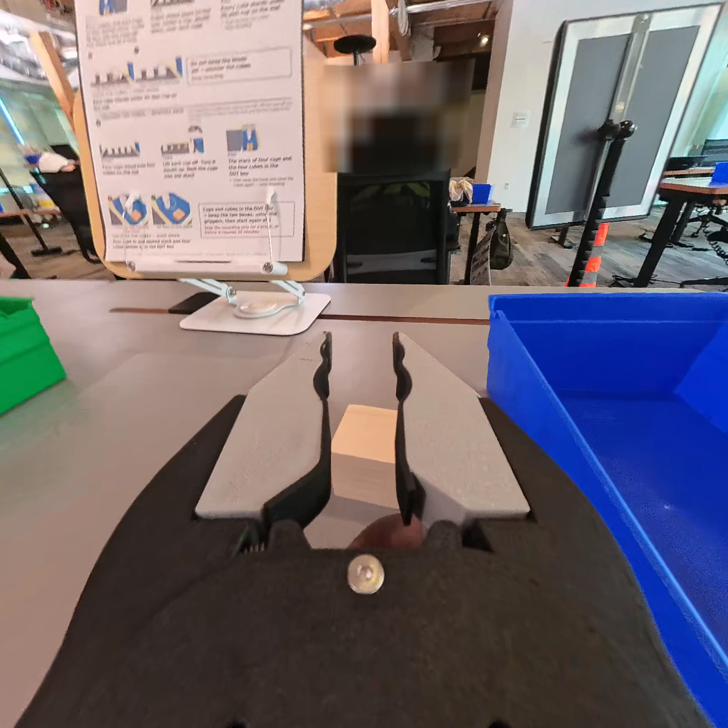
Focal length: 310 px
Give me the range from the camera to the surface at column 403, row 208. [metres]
Roughly 1.288m from the viewpoint.
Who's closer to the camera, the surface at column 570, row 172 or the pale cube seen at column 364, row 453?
The pale cube seen at column 364, row 453, by the look of it.
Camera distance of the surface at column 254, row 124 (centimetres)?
Estimated at 35.3cm.
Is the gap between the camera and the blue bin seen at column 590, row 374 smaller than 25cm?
no
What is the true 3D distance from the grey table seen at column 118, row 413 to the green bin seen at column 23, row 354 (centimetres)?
That's roughly 13.7cm.
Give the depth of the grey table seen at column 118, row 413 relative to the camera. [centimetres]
Estimated at 32.9cm.
